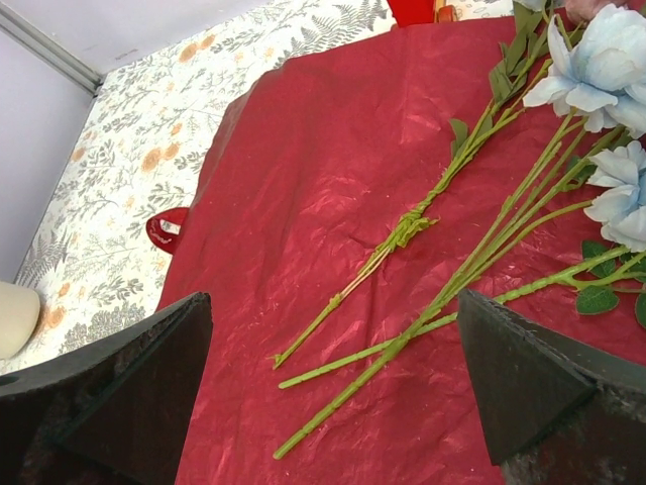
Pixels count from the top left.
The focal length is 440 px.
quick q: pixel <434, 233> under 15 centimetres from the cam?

No

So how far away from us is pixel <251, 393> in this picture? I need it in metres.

Roughly 0.367 metres

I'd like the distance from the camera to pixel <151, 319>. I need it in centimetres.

Roughly 11.5 centimetres

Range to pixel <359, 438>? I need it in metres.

Roughly 0.302 metres

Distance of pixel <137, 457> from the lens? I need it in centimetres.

Roughly 9.5 centimetres

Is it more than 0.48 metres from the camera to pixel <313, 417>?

No

